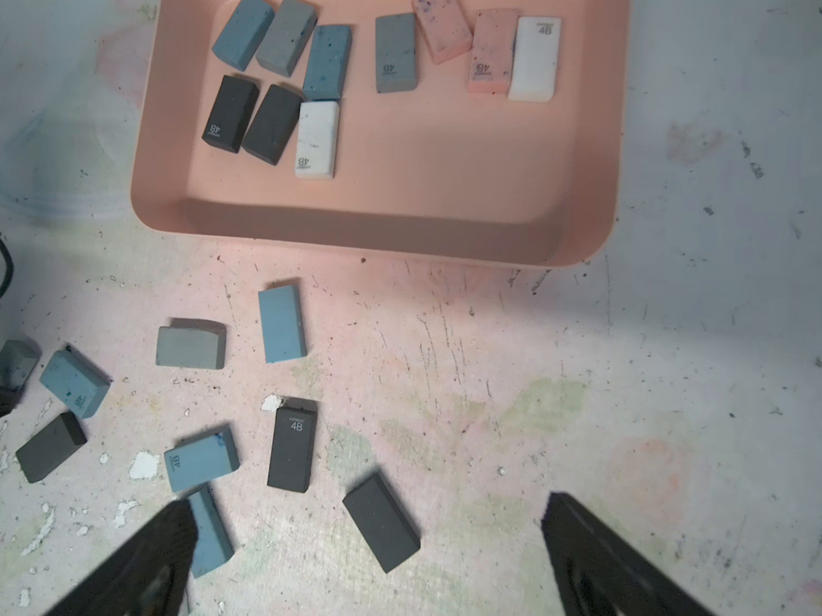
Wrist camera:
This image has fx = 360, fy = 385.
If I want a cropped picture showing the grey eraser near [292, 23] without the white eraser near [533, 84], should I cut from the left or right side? right
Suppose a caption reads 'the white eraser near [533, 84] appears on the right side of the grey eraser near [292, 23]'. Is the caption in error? no
